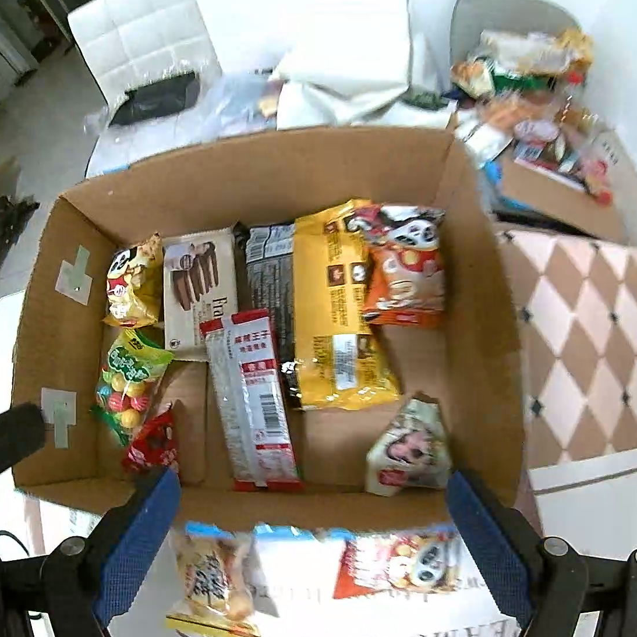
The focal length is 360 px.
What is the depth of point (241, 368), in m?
0.245
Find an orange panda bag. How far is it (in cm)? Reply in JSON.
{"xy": [405, 267], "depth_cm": 23.0}
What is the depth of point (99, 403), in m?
0.267
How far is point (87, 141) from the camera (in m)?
1.320
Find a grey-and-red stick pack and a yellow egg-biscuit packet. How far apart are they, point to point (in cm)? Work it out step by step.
Grey-and-red stick pack: pixel (254, 395), depth ≈ 24.5 cm
Yellow egg-biscuit packet: pixel (213, 581), depth ≈ 22.6 cm
Offset across the image ≈ 14.2 cm
Depth offset = 24.5 - 22.6 = 1.9 cm
Distance = sqrt(offset across the image^2 + depth offset^2) = sqrt(14.2^2 + 1.9^2) = 14.3 cm
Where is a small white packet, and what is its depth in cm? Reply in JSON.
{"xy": [408, 448], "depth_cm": 22.4}
